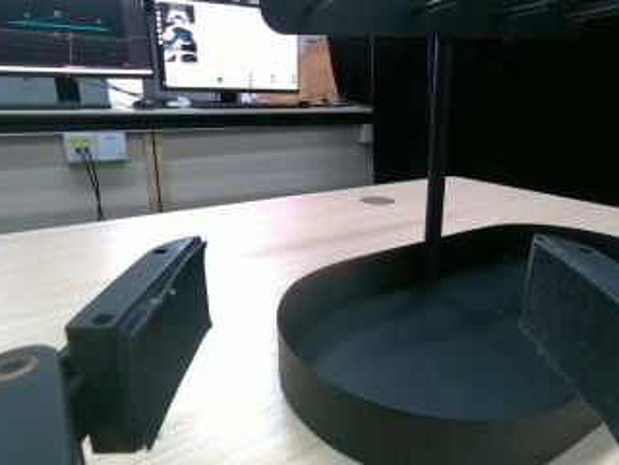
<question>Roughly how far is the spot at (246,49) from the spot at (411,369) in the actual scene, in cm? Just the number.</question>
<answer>177.4</answer>
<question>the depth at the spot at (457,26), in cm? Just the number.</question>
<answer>25.3</answer>
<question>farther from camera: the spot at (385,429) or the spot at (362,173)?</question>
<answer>spot at (362,173)</answer>
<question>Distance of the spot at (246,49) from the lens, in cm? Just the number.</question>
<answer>175.0</answer>
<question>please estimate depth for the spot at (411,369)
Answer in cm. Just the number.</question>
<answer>21.4</answer>
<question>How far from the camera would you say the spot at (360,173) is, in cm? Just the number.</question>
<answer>173.7</answer>
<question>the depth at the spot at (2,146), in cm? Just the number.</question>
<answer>118.3</answer>
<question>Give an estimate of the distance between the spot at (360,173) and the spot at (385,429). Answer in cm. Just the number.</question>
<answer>162.9</answer>
